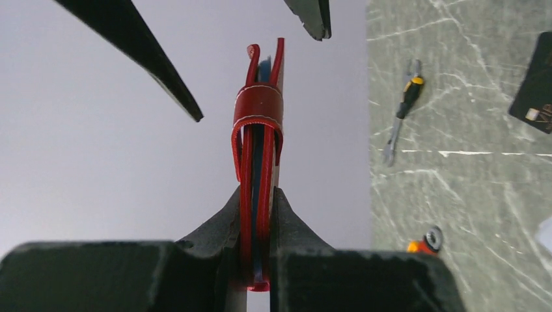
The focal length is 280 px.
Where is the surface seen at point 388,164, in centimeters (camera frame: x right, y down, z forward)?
(24.6, 1.4, 60.8)

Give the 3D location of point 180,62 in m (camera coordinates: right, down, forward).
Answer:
(-0.223, -0.226, 0.659)

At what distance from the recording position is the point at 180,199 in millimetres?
663

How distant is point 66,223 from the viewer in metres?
0.635

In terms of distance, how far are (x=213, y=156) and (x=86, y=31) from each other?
1.309 ft

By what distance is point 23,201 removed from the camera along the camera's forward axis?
24.54 inches

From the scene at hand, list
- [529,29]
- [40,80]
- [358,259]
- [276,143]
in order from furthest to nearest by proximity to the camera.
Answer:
[40,80] > [529,29] > [276,143] > [358,259]

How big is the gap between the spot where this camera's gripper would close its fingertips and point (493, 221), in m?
0.345

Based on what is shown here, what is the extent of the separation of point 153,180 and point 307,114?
403mm

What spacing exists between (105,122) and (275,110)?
0.656m

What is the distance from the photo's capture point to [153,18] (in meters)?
0.650

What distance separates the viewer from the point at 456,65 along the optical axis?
0.397 m

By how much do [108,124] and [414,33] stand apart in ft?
2.165

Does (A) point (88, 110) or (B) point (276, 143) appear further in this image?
(A) point (88, 110)

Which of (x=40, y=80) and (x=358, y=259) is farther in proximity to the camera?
(x=40, y=80)

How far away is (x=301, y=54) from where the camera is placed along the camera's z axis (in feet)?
2.284

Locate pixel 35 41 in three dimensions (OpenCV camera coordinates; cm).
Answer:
(-52.7, -25.6, 61.1)

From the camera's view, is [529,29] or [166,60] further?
[529,29]

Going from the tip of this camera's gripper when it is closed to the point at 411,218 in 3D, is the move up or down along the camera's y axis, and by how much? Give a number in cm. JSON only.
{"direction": "down", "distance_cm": 9.7}

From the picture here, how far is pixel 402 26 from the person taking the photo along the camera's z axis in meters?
0.535

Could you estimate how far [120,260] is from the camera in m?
0.033

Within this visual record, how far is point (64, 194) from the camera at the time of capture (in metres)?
0.632

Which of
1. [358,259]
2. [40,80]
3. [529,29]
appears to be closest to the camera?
[358,259]

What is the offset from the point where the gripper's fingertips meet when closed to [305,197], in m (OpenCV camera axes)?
(0.083, 0.084, 0.563)

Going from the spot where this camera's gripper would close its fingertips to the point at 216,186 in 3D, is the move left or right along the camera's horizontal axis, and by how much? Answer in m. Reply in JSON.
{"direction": "left", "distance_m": 0.136}

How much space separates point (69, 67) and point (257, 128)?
28.03 inches
